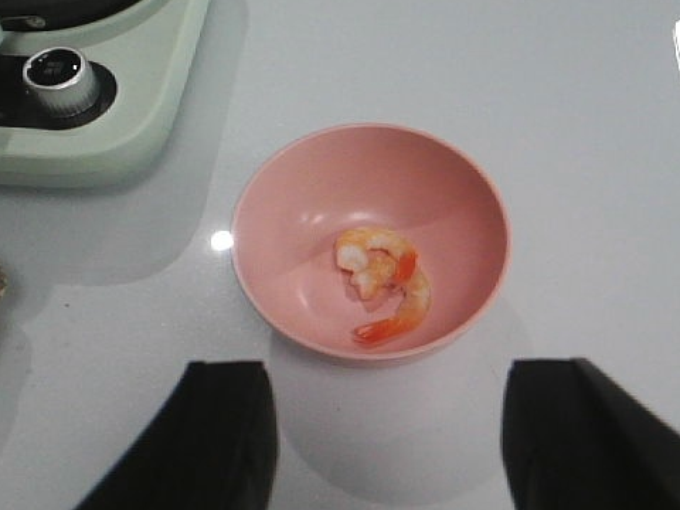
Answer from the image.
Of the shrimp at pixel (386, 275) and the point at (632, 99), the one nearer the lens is the shrimp at pixel (386, 275).
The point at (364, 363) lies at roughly 310 mm from the camera.
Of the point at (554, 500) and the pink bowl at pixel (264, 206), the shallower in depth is the point at (554, 500).
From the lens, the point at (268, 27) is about 494 mm away.
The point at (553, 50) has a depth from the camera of 481 mm.
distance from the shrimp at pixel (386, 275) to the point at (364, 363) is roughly 69 mm
